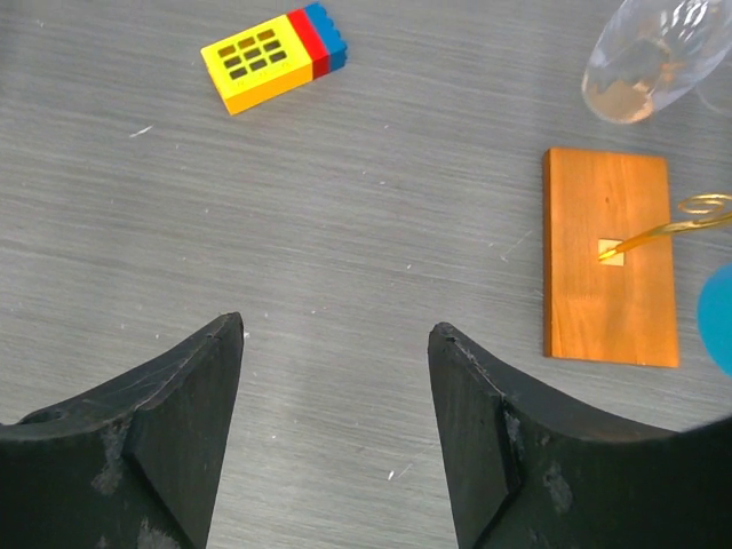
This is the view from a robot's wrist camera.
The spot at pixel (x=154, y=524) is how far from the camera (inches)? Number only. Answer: 3.2
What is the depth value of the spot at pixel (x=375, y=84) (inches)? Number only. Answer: 21.1
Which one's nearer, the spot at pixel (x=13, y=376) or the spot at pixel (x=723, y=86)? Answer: spot at pixel (x=13, y=376)
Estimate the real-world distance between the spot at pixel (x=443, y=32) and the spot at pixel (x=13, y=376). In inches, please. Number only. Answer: 22.2
